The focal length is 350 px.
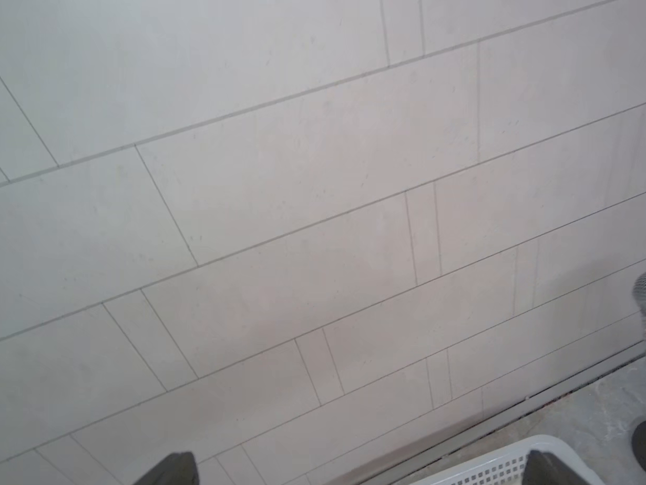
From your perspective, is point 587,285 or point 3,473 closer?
point 3,473

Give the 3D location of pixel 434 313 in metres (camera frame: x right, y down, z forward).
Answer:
(0.158, 0.093, 0.474)

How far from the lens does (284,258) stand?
38.9 centimetres

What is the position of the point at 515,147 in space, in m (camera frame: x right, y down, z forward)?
(0.224, -0.103, 0.388)

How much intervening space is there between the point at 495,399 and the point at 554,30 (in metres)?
0.53

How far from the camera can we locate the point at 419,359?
508 mm

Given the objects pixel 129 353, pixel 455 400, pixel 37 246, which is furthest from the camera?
pixel 455 400

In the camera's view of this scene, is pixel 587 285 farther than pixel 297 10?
Yes

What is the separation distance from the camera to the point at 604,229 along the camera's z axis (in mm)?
476

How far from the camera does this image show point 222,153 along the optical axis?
1.090 feet

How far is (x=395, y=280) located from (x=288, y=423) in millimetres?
248

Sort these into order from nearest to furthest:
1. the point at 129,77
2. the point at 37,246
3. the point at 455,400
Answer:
the point at 129,77
the point at 37,246
the point at 455,400

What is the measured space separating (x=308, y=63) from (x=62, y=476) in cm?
52.4

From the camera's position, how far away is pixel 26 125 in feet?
0.98

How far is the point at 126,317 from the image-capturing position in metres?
0.38

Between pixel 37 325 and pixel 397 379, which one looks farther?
pixel 397 379

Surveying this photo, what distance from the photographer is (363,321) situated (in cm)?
45.3

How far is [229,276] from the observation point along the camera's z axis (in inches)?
15.25

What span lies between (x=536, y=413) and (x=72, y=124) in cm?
72.9

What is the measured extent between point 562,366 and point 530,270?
0.831 ft

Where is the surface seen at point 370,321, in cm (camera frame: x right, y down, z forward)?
(6.4, 9.8, 45.5)

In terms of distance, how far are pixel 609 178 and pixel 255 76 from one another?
0.46 m

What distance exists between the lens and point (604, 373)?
0.60 metres
